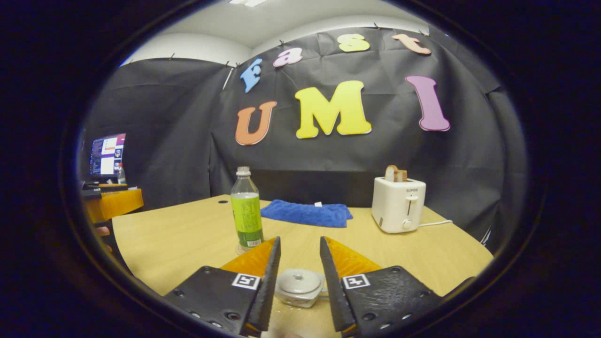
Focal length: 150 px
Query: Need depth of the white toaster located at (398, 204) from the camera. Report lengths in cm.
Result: 33.2 cm.
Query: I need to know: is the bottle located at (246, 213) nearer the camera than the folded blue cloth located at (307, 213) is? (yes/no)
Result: Yes.
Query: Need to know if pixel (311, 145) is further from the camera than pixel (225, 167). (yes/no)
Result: No.
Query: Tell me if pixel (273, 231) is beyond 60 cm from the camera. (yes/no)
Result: No.
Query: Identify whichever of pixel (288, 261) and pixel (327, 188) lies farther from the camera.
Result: I think pixel (327, 188).
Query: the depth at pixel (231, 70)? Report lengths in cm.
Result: Around 101.4 cm.
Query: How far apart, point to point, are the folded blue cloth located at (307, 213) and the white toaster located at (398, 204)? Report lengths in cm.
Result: It comes to 32.8 cm.
